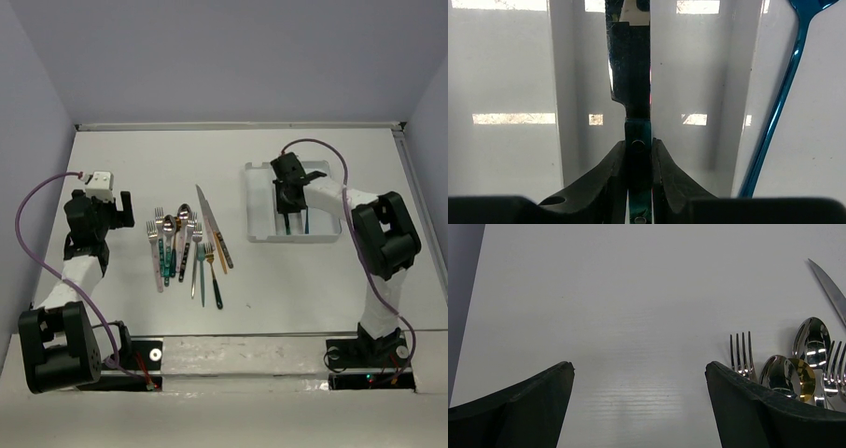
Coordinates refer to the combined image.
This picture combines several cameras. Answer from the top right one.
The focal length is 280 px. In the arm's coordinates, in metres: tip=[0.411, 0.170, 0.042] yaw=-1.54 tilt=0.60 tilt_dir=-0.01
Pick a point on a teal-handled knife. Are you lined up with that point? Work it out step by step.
Teal-handled knife: at (629, 58)
Spot straight below the gripper: (640, 146)
Offset right in the image ≈ -0.004 m
Offset up in the image ≈ 0.048 m
Image right, in the arm's axes = (cos(yaw), sin(yaw)) = (cos(-1.54), sin(-1.54)) = (0.031, -1.000)
Image up, in the arm's axes = (-sin(yaw), cos(yaw)) = (1.000, 0.031)
Move = offset right × image right + offset up × image up = -0.004 × (0.031, -1.000) + 0.048 × (1.000, 0.031) = (0.048, 0.005) m
New position = tip + move = (0.411, 0.170) + (0.048, 0.005) = (0.459, 0.175) m
Distance to move = √(0.048² + 0.005²) = 0.048 m
Lined up (within 0.02 m)? 0.048 ≥ 0.02, so no
